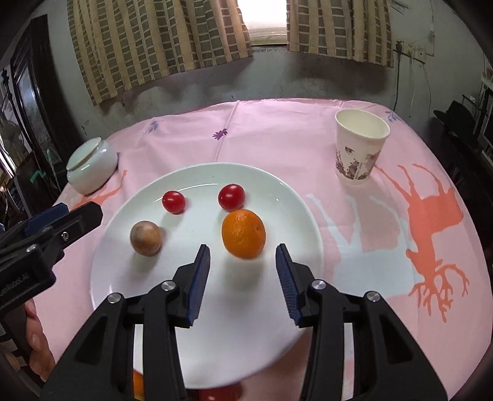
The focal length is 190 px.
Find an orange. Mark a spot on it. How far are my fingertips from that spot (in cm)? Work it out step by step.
Where the fingertips would meet: pixel (245, 253), depth ≈ 12.9 cm
Orange: pixel (242, 231), depth ≈ 16.5 cm
Forward = object depth - fingertip depth = 16.5 - 12.9 = 3.6 cm
Right of the fingertips ≈ -0.3 cm
Down from the fingertips ≈ -1.0 cm
Distance = √(forward² + right² + down²) = √(3.6² + (-0.3)² + (-1.0)²) = 3.7 cm
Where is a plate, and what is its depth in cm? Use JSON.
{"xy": [243, 328], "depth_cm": 13.9}
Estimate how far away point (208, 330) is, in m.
0.141
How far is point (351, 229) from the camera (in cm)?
18.6
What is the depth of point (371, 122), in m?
0.188
